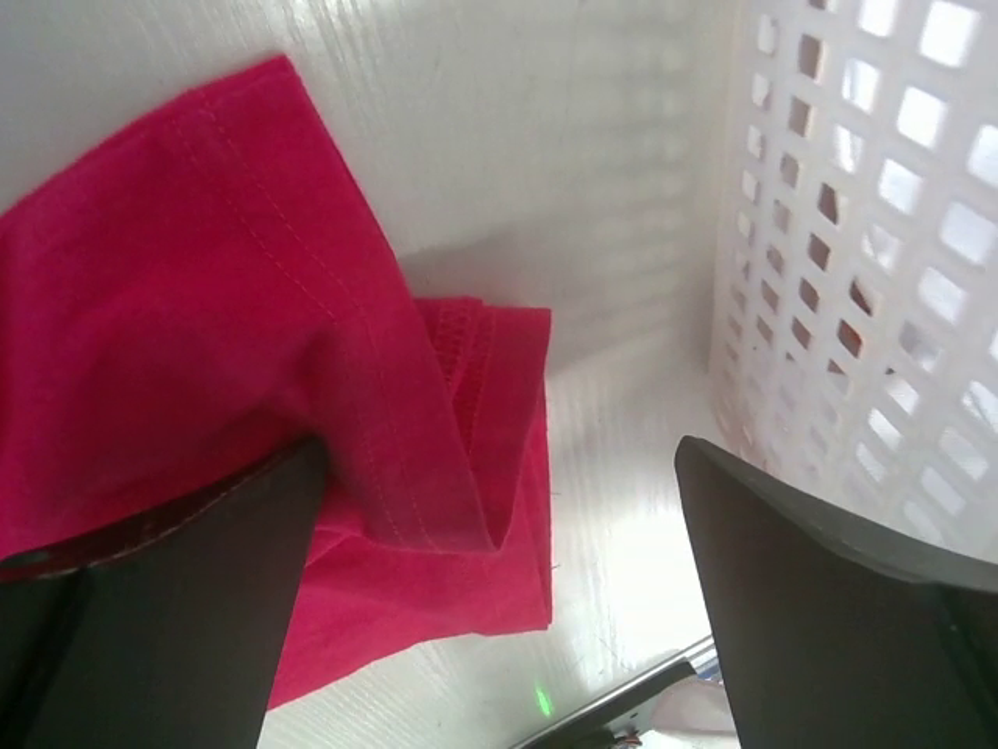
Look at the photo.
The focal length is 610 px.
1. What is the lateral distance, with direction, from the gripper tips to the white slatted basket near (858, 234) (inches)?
Something like 2.5 in right.
